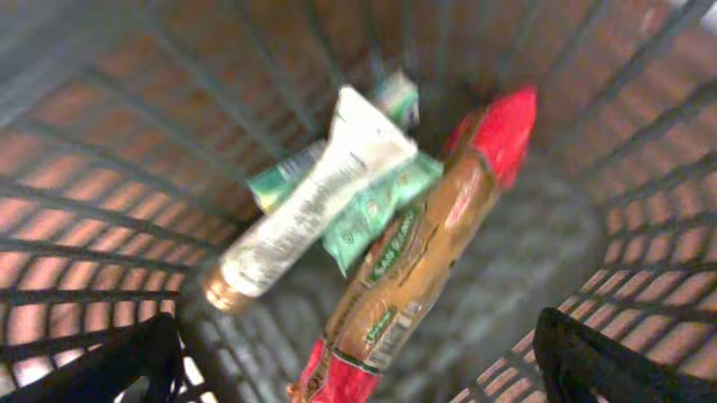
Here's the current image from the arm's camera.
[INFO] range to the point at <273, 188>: 29.4 centimeters
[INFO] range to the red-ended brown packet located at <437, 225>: 26.6 centimeters
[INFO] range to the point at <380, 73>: 30.3 centimeters
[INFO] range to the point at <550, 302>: 29.6 centimeters
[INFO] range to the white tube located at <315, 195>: 27.2 centimeters
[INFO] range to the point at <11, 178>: 17.5 centimeters
